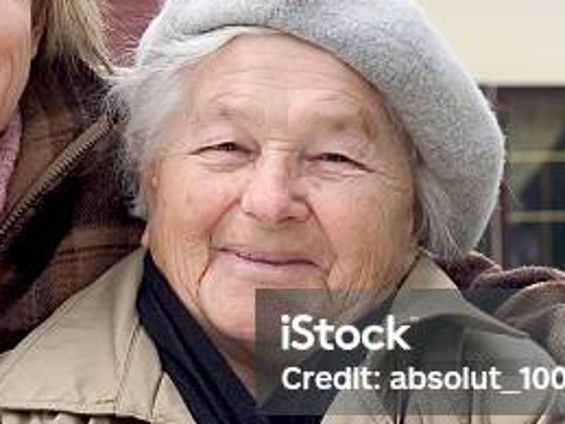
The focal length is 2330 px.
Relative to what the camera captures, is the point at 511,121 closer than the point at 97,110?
No

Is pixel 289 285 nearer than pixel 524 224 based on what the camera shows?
Yes

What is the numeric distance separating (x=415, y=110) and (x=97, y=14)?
643mm

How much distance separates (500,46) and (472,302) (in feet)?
41.3

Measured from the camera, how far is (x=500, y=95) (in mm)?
15376

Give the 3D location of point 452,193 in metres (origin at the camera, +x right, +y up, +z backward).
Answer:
(0.21, 0.02, -2.88)

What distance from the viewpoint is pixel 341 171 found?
2773 mm

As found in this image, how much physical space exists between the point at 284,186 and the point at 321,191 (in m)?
0.05

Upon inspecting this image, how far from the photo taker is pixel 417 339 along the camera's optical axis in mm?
2754

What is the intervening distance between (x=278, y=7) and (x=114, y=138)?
43 cm

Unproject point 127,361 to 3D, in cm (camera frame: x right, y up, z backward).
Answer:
(-18, -18, -273)

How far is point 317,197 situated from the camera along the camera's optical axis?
9.04 feet

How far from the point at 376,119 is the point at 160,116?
0.95 feet

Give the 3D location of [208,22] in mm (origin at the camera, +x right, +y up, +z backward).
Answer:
(-89, 227, -2800)

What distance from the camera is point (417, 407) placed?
2672mm

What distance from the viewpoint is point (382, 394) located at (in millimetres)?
2672

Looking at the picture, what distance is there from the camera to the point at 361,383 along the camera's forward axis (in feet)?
8.77

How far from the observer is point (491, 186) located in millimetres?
2903

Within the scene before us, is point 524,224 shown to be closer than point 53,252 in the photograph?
No

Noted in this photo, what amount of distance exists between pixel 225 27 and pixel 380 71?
0.66 feet

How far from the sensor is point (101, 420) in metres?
2.67
